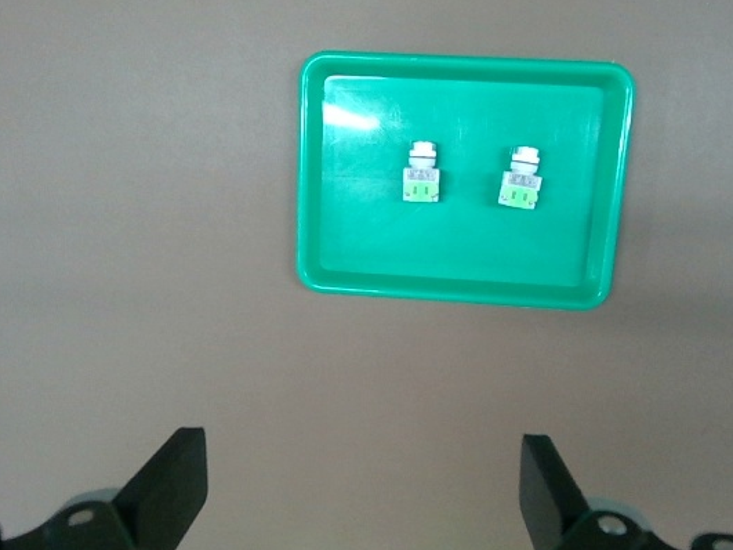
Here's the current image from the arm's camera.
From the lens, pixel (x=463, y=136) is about 561 mm away.
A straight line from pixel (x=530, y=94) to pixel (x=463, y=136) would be 81 mm long.
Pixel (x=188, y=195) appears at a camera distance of 615 mm.
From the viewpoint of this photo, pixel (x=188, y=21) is 572 mm away.
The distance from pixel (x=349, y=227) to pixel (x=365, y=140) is 96 mm.
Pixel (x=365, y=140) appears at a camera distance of 576 mm.
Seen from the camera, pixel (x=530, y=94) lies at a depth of 542 mm.
